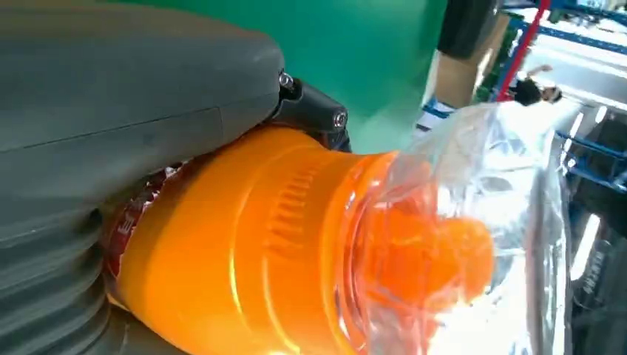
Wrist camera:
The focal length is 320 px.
**Estimate how far from the lens pixel (x=461, y=26) is. Use centimetres. No need to be exact. Digits only.**
78

